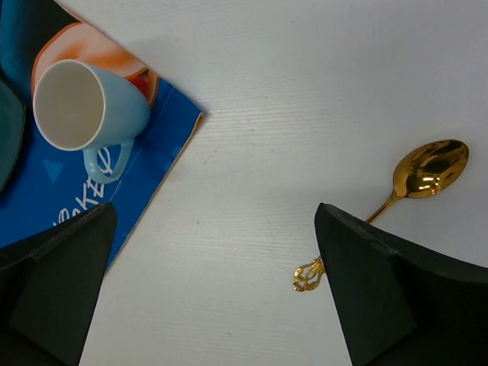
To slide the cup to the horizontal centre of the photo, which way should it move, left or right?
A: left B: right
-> B
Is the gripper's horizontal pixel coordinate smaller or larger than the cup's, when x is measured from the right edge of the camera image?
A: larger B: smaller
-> B
